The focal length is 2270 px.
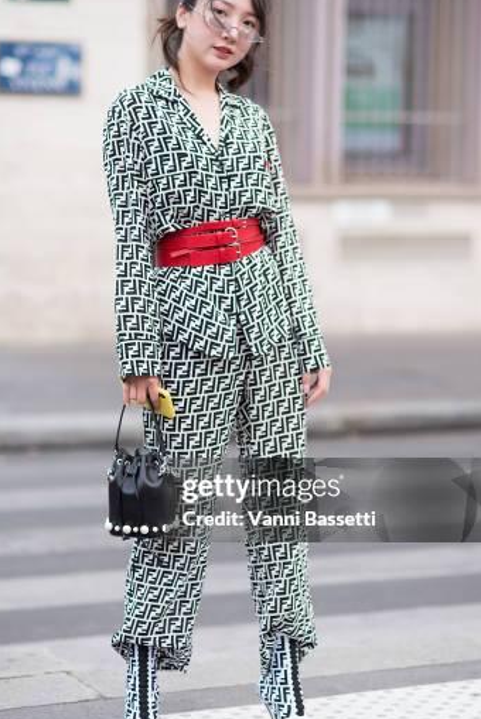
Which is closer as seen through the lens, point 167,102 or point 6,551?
point 167,102

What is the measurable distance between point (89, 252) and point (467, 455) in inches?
268

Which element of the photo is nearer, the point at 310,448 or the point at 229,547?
the point at 229,547

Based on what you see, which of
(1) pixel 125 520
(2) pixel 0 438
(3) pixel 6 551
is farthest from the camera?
(2) pixel 0 438

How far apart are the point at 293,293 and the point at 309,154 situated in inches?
574

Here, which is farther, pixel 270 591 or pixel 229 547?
pixel 229 547

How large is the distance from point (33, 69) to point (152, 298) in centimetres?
1350

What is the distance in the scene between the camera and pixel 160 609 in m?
5.42

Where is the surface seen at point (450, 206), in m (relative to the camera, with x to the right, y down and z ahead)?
(1.90, -1.38, 20.53)

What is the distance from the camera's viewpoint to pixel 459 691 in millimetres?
6315

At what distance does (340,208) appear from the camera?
65.6 ft

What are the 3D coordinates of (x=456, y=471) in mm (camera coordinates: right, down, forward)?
(548, 284, 5762)

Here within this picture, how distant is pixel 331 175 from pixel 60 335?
289 centimetres

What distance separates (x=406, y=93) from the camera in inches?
810

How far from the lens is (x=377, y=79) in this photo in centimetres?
2042

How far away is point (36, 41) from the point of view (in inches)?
730

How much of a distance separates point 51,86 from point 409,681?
12.8 m

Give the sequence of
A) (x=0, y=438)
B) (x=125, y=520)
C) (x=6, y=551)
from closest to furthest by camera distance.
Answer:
(x=125, y=520) → (x=6, y=551) → (x=0, y=438)

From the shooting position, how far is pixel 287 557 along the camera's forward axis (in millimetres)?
5548

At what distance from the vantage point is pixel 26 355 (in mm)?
18118

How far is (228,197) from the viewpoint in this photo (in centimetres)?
539

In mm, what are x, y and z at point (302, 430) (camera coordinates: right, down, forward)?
(151, 173, 5564)

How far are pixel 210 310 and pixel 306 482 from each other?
0.50 meters
